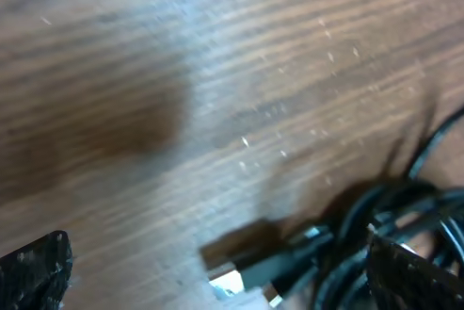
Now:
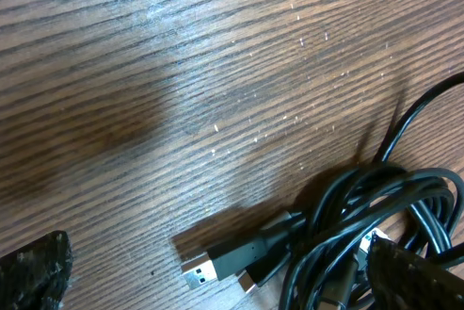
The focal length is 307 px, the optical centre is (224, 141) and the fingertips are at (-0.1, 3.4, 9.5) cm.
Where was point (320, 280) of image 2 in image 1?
[348, 296]
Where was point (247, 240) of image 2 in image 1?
[273, 253]
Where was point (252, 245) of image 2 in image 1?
[279, 258]
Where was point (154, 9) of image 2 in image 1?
[189, 27]
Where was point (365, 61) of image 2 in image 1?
[394, 76]
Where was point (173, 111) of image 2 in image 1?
[202, 125]
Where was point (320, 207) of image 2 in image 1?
[347, 224]
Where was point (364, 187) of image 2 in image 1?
[394, 204]
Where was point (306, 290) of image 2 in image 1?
[332, 305]
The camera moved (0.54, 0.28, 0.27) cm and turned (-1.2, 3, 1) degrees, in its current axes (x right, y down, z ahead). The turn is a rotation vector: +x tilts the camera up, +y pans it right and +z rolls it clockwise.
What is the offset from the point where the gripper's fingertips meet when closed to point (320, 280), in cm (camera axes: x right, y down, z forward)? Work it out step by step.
Same point in image 1: (348, 296)
Lens distortion: small, but the shift is too small to rely on once the turn is undone
Depth by eye ≈ 12.7 cm
Right of the camera = (x - centre x) × depth / focal length = (320 - 224) × 12.7 / 307 = 4.0 cm
Down from the camera = (y - centre y) × depth / focal length = (280 - 141) × 12.7 / 307 = 5.8 cm
From the fingertips = (right, down, depth) - fingertips = (4.0, 5.8, 12.7) - (-0.1, 3.4, 9.5) = (4.1, 2.4, 3.2) cm
If I closed now, would that point be between the fingertips? no
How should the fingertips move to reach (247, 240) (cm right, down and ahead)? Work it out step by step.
Same point in image 1: (273, 253)
Lens distortion: small, but the shift is too small to rely on once the turn is undone
Depth by eye ≈ 13.2 cm
Right of the camera = (x - centre x) × depth / focal length = (247 - 224) × 13.2 / 307 = 1.0 cm
Down from the camera = (y - centre y) × depth / focal length = (240 - 141) × 13.2 / 307 = 4.3 cm
From the fingertips = (right, down, depth) - fingertips = (1.0, 4.3, 13.2) - (-0.1, 3.4, 9.5) = (1.1, 0.9, 3.7) cm
If I closed now, would that point be between the fingertips? no
